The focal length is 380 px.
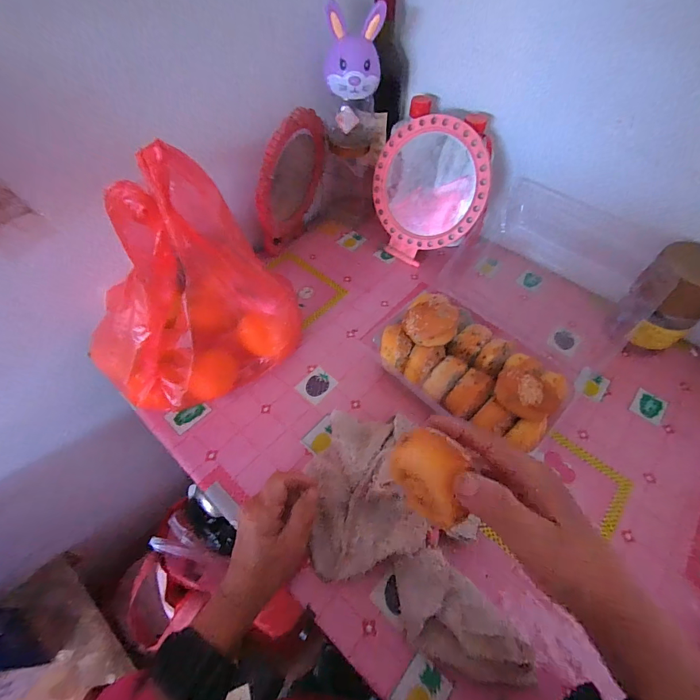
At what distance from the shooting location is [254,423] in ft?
1.438

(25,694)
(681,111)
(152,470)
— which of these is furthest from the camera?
(152,470)

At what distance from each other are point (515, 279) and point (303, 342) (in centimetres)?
34.8

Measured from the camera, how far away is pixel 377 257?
61.5 centimetres

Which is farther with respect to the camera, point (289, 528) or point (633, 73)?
point (633, 73)

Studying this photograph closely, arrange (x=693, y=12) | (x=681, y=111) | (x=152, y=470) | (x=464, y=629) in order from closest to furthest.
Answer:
(x=464, y=629)
(x=693, y=12)
(x=681, y=111)
(x=152, y=470)

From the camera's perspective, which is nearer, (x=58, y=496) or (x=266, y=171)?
(x=266, y=171)

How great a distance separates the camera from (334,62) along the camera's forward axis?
48.7 cm

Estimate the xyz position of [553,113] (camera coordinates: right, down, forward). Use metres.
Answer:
(0.268, -0.311, 0.494)

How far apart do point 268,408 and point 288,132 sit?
0.355 m

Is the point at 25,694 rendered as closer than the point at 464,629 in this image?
No

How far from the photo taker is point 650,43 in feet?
1.329

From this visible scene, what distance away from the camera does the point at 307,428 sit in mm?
436

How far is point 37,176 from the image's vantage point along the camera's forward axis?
378mm

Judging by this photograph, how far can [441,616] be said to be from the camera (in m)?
0.318

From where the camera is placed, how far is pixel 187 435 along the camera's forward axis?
42.9 cm

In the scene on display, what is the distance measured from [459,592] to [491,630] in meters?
0.034

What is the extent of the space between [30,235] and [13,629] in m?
0.569

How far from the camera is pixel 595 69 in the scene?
447mm

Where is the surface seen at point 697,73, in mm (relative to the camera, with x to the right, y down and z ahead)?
(359, -285, 388)

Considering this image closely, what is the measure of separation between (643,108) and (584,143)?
0.210 feet

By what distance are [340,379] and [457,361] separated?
145 mm

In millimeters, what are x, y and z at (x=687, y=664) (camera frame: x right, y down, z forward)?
(175, 163, 195)
